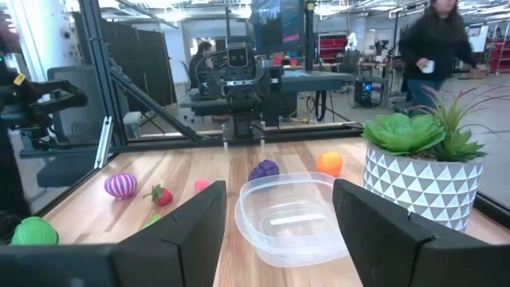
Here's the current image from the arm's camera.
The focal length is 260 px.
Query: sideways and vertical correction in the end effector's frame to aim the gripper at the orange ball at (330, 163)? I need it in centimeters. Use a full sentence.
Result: To center the orange ball at (330, 163) on the tool axis, the gripper moves 14.2 centimeters to the right and 16.5 centimeters down.
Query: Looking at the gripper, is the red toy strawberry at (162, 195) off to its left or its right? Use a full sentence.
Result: To line up with the red toy strawberry at (162, 195), the gripper must shift left.
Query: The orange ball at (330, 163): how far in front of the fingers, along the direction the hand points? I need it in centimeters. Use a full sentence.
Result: For the fingertips to be even with the orange ball at (330, 163), the arm must advance 38.9 centimeters.
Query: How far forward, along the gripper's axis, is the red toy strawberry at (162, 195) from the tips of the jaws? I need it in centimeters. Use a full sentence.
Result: For the fingertips to be even with the red toy strawberry at (162, 195), the arm must advance 30.2 centimeters.
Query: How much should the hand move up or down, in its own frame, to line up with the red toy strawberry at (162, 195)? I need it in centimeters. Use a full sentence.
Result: The up/down move of the end effector in its own frame that lines it up with the red toy strawberry at (162, 195) is 19.0 centimeters down.
